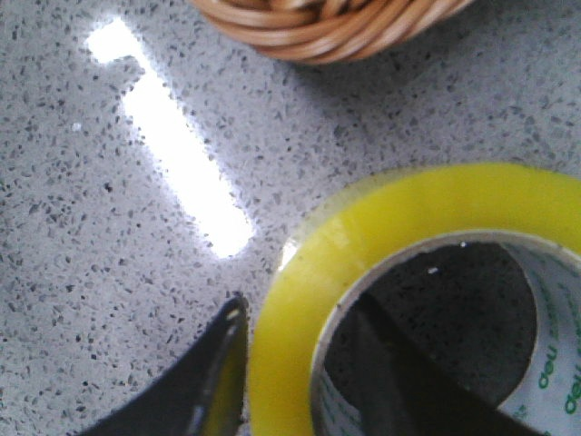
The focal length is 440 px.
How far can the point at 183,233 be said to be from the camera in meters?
0.155

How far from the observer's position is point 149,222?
15.6 centimetres

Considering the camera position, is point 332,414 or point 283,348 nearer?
point 283,348

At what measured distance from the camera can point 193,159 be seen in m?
0.153

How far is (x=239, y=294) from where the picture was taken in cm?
15.6

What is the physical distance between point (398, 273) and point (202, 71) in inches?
3.77

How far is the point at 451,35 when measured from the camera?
148mm

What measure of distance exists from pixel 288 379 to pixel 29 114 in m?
0.127

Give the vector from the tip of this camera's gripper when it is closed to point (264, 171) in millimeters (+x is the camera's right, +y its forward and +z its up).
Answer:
(-11, 36, 45)

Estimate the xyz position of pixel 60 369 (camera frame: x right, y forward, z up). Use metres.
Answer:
(-0.084, 0.161, -0.058)

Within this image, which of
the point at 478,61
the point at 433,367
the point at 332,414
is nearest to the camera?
the point at 433,367

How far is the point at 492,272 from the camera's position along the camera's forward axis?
151mm

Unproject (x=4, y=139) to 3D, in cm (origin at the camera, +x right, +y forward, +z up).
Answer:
(-10.0, 15.5, 2.4)

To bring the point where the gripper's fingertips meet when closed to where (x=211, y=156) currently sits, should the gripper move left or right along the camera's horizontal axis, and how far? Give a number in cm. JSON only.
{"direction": "left", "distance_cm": 2.9}

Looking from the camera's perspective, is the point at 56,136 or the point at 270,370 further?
the point at 56,136

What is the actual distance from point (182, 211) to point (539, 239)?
0.109 meters

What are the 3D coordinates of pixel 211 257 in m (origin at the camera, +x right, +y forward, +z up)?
(-0.029, 0.156, -0.017)

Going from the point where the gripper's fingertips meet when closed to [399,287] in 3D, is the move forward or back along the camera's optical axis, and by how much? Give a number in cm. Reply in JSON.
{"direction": "forward", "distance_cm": 3.6}

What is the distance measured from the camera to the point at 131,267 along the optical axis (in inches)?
6.18

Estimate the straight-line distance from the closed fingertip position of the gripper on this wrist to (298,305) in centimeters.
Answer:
2.5

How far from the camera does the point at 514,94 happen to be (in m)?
0.148

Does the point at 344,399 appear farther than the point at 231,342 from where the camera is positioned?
Yes

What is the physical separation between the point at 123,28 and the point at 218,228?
74mm

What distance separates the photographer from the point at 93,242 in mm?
157

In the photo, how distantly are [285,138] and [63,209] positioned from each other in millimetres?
81

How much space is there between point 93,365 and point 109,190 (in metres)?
0.063

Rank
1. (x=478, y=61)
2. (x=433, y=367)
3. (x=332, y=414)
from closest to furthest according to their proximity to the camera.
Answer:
(x=433, y=367), (x=332, y=414), (x=478, y=61)
